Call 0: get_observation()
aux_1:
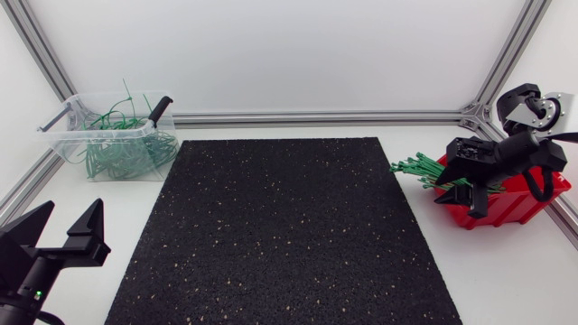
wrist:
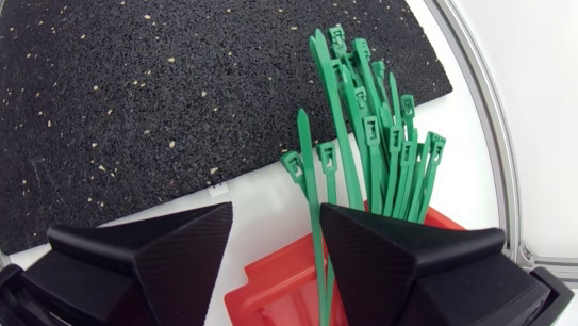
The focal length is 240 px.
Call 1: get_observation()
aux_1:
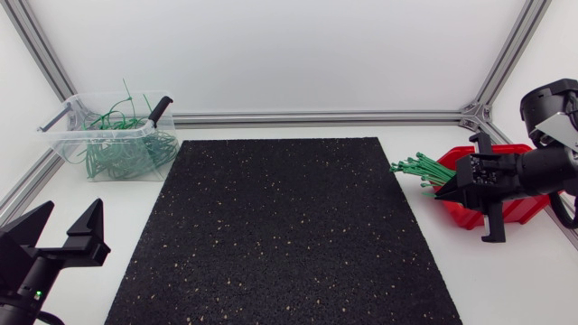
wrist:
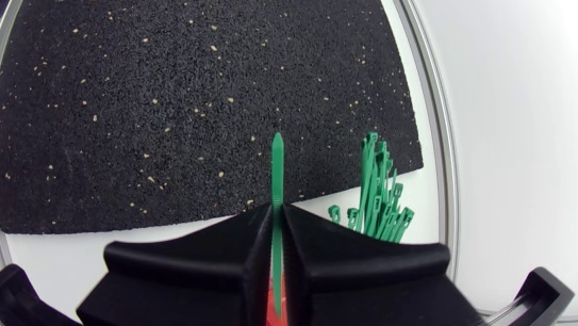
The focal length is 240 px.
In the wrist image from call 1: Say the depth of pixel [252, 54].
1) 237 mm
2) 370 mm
1
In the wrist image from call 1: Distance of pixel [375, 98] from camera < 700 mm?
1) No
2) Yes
2
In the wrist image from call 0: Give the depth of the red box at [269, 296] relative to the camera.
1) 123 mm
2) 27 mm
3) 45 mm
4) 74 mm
1
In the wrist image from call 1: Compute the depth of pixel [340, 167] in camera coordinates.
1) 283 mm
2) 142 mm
1
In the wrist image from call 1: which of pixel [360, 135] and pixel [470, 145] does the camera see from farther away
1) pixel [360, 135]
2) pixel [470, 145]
2
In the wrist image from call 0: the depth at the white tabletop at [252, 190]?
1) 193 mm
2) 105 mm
1
